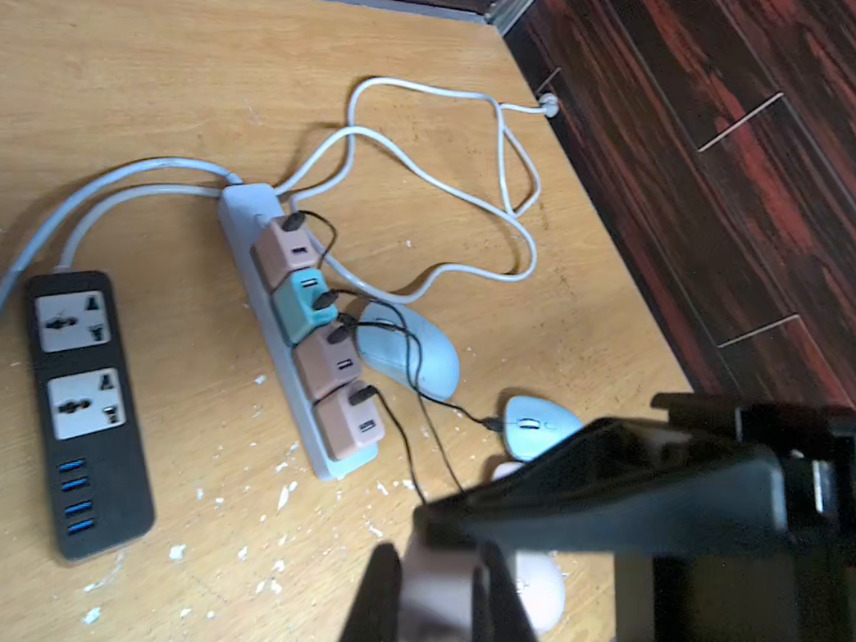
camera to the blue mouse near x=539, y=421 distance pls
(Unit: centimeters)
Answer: 52.1
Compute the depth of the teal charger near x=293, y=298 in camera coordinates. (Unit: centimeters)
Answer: 38.8
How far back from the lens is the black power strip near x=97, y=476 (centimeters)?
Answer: 31.2
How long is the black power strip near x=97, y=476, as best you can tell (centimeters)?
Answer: 15.6
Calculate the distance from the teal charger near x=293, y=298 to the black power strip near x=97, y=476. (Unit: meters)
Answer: 0.150
